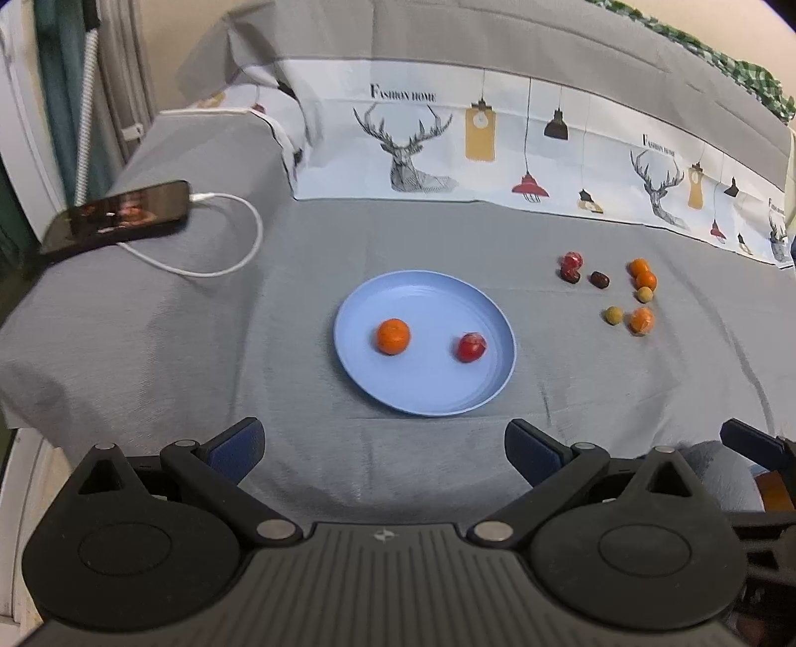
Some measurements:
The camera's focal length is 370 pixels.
Query: Estimate depth: the phone.
1) 55.3 centimeters
2) 26.8 centimeters
3) 114.0 centimeters
Result: 2
Query: Estimate depth: the blue plate.
1) 291.9 centimeters
2) 152.6 centimeters
3) 41.7 centimeters
4) 79.8 centimeters
Result: 3
Query: Estimate depth: the orange.
1) 139.9 centimeters
2) 60.0 centimeters
3) 91.6 centimeters
4) 39.3 centimeters
Result: 4
Query: Estimate depth: the red fruit.
1) 39.7 centimeters
2) 21.4 centimeters
Result: 1
